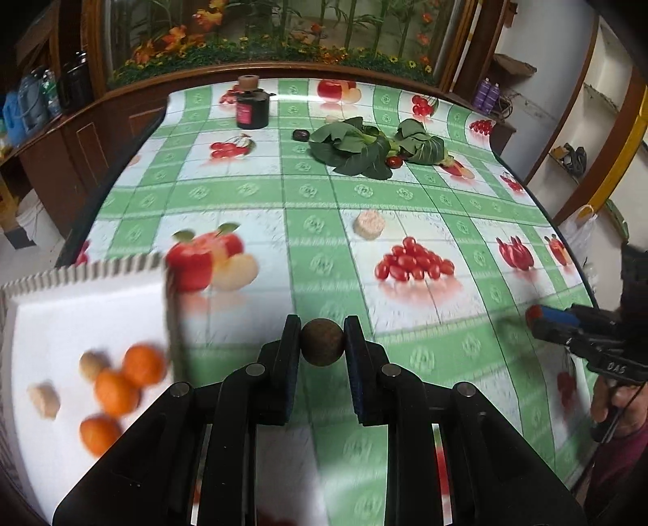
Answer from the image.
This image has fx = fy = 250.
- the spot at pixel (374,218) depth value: 23.6 centimetres
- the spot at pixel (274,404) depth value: 6.9 centimetres
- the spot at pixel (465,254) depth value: 25.6 centimetres
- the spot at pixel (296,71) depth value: 85.5 centimetres
